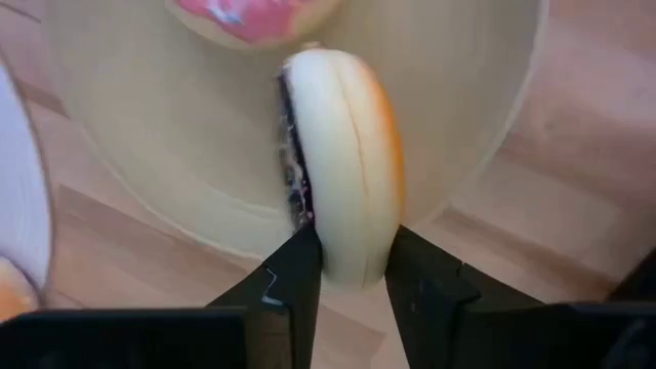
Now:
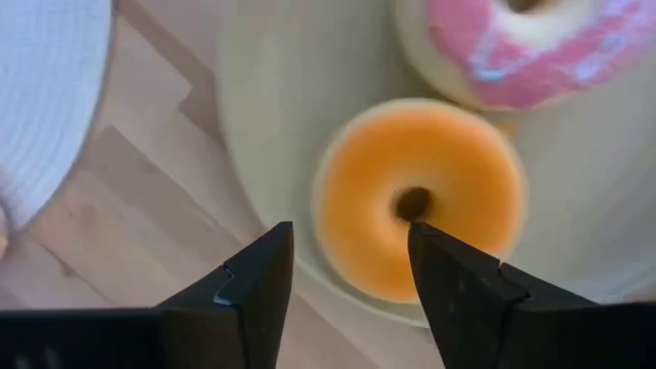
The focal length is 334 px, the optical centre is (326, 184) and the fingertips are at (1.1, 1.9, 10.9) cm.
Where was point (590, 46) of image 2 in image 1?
out of view
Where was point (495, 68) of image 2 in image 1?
[228, 4]
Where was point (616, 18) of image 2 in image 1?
out of view
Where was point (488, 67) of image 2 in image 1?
[222, 7]
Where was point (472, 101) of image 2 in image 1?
[246, 46]
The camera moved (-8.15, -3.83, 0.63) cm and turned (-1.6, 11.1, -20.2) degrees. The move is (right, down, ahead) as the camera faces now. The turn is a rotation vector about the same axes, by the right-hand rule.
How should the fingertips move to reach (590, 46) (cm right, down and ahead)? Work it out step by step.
Same point in image 1: out of view, so can't triangulate
Depth ≈ 9.7 cm
Right of the camera ≈ 7.8 cm
Down from the camera ≈ -4.1 cm
From the fingertips = (right, down, depth) - fingertips = (7.8, -4.1, 9.7) - (1.1, 1.9, 10.9) = (6.7, -6.0, -1.2) cm
Between the fingers? no
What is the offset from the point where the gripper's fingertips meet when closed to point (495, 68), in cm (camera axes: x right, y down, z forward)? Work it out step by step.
Same point in image 1: (228, 4)
Lens distortion: small
Without the rotation = (228, 4) rotated by (1.6, -11.1, 20.2) degrees = (230, -56)
Shift in x = 230 - 495 = -265 px
Pixels from centre = 230 - 326 = -96 px
Depth = (focal length · move right - pixels from centre · move ahead) / shift = (334 · (-8.15) - (-96) · 0.63) / (-265) = (-2722.1 - (-60.48)) / (-265) = -2661.62 / (-265) = 10.0 cm
Right of the camera = (x - centre x) · depth / focal length = (495 - 326) · 10.0 / 334 = 5.1 cm
Down from the camera = (y - centre y) · depth / focal length = (68 - 184) · 10.0 / 334 = -3.5 cm
From the fingertips = (right, down, depth) - fingertips = (5.1, -3.5, 10.0) - (1.1, 1.9, 10.9) = (4.0, -5.4, -0.9) cm
Between the fingers? no
